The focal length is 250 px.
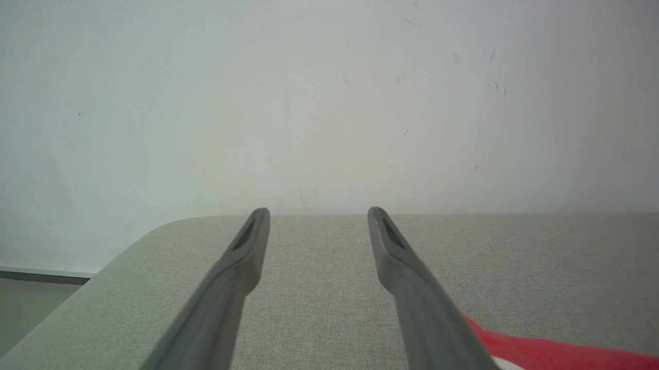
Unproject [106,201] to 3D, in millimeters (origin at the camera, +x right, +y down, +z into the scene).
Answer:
(-613, 67, 689)

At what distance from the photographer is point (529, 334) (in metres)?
0.22

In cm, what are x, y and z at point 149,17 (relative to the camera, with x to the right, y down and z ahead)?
(-34.9, -31.6, 48.4)

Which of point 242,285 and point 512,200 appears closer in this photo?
point 242,285

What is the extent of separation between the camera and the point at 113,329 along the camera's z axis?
263 mm

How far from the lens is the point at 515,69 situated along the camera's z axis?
451 mm

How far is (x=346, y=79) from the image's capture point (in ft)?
1.63

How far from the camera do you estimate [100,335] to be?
0.843ft

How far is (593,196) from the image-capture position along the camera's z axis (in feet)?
1.75

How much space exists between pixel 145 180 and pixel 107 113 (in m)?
0.18

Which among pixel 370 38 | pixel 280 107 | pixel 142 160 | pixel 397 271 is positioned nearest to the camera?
pixel 397 271

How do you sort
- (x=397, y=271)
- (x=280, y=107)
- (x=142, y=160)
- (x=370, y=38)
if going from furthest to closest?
1. (x=142, y=160)
2. (x=280, y=107)
3. (x=370, y=38)
4. (x=397, y=271)

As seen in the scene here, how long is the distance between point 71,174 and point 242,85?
568mm

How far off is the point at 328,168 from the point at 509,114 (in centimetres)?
38.3

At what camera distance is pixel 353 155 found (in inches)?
22.11

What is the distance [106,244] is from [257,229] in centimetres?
96.2

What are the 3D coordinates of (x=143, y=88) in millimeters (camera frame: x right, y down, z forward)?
(-402, -195, 546)

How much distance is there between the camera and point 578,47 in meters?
0.42

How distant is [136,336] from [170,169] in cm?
45.7

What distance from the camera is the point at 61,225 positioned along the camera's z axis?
2.473 ft

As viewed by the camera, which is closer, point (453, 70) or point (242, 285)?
point (242, 285)

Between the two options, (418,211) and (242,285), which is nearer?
(242,285)

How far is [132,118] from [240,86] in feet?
0.92
